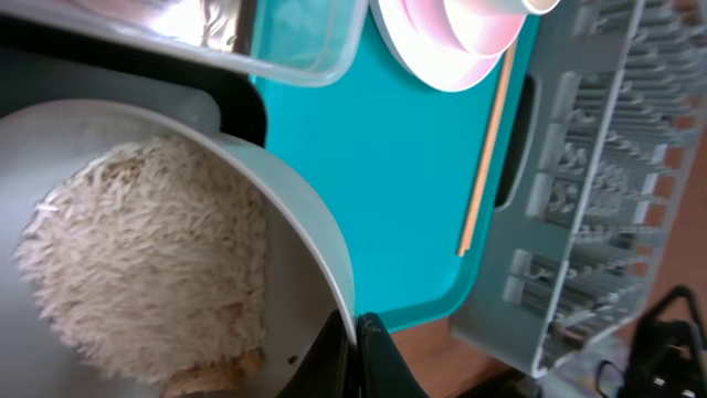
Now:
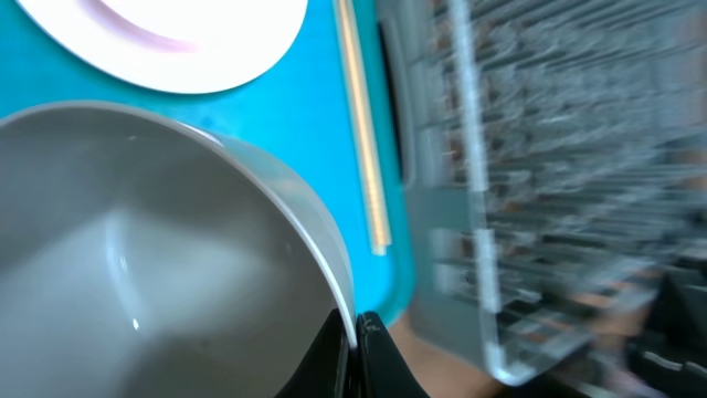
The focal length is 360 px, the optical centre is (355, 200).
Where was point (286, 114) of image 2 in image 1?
[453, 123]
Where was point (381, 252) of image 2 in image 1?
[461, 254]
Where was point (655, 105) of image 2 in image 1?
[629, 203]
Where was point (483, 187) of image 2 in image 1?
[576, 230]
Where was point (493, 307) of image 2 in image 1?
[550, 320]
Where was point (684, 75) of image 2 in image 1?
[652, 189]
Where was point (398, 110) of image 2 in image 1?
[518, 149]
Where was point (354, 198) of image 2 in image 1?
[462, 205]
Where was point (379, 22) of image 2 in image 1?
[526, 77]
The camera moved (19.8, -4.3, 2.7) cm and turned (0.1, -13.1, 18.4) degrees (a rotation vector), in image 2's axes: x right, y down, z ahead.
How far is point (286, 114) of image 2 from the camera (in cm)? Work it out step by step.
In image 1: (453, 123)
Lens distortion: small
Without the rotation = (453, 123) rotated by (-0.1, 13.1, -18.4) degrees = (514, 74)
Shift in x = 514 - 286 = 228 px
Pixels from centre = 514 - 355 = 159 px
Depth = (focal length * move right - pixels from centre * move ahead) / shift = (360 * 19.8 - 159 * 2.7) / 228 = (7128 - 429.3) / 228 = 6698.7 / 228 = 29.4 cm
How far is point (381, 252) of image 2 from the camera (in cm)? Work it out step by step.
In image 1: (461, 254)
Lens distortion: small
Without the rotation = (461, 254) rotated by (-0.1, 13.1, -18.4) degrees = (571, 206)
Shift in x = 571 - 381 = 190 px
Pixels from centre = 571 - 355 = 216 px
Depth = (focal length * move right - pixels from centre * move ahead) / shift = (360 * 19.8 - 216 * 2.7) / 190 = (7128 - 583.2) / 190 = 6544.8 / 190 = 34.4 cm
